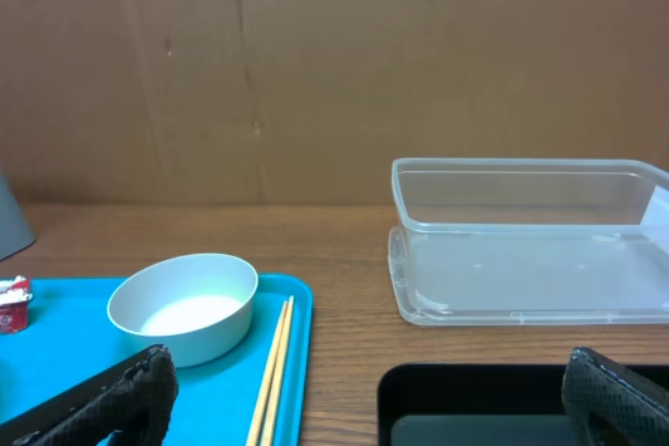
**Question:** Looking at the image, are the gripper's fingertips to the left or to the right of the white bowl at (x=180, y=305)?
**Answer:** Right.

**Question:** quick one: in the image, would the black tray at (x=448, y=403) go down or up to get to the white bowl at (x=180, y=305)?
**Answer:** Up.

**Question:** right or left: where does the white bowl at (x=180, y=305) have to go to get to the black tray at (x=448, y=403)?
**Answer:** Right.

